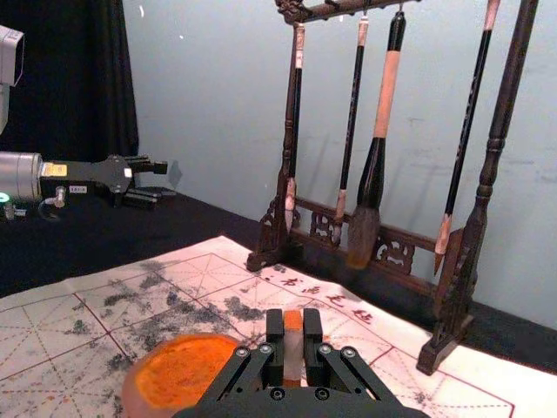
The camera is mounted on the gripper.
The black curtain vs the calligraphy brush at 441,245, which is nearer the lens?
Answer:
the calligraphy brush
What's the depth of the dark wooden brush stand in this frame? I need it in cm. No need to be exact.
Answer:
around 37 cm
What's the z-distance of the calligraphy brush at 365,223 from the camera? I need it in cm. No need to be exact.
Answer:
around 36 cm
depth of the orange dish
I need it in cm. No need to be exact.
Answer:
around 27 cm
